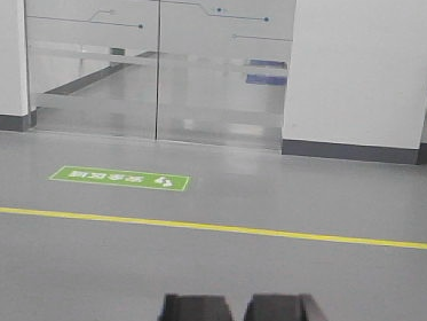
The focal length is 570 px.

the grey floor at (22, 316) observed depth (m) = 1.80
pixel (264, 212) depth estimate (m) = 2.81
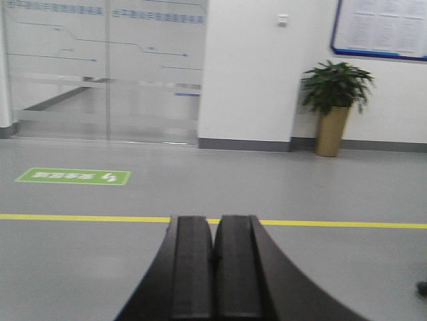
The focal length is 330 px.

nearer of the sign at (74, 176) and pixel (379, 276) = pixel (379, 276)
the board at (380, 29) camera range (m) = 3.33
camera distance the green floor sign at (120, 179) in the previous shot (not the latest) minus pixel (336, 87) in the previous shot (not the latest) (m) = -0.61
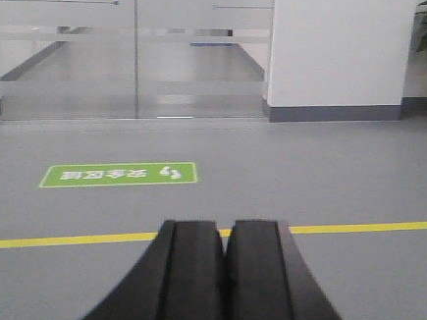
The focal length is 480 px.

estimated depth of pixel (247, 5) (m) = 3.07
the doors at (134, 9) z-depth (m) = 3.01
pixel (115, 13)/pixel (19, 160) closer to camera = pixel (19, 160)
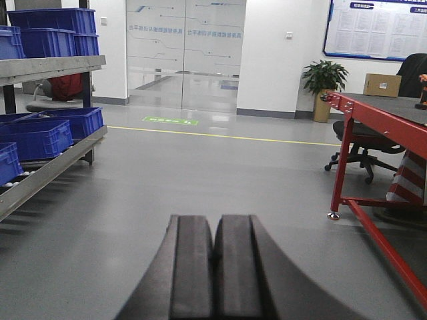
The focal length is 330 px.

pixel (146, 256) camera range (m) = 1.63
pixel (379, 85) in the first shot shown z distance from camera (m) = 3.76
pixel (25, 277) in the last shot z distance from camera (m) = 1.44
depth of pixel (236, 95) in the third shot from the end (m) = 3.20
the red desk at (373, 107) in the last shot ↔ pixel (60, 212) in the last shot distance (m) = 1.88
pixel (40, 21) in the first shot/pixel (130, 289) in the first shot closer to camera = pixel (130, 289) in the first shot
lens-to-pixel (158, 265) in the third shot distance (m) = 0.11
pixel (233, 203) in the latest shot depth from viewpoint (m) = 2.26
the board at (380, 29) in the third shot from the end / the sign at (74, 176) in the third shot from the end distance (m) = 3.18
